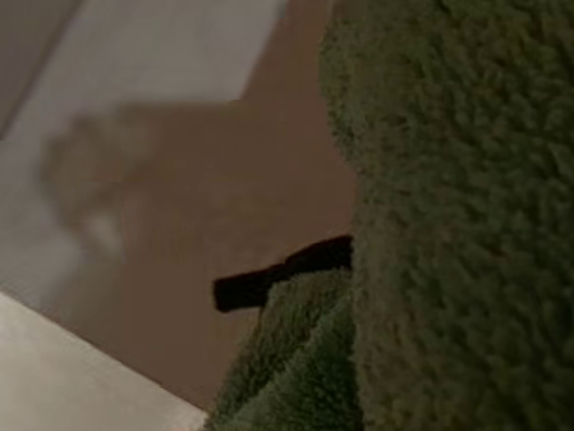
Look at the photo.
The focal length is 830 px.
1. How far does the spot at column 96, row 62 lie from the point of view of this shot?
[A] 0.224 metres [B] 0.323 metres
B
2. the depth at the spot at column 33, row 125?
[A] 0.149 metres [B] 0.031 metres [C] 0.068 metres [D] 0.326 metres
D
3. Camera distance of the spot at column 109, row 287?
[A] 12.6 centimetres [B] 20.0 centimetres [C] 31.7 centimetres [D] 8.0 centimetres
C
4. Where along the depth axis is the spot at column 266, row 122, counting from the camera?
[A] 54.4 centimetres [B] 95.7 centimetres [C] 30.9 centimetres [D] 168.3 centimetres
C
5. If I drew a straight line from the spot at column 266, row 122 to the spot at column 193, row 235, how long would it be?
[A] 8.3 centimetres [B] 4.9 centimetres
B
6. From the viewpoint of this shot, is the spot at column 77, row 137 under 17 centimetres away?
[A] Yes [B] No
B
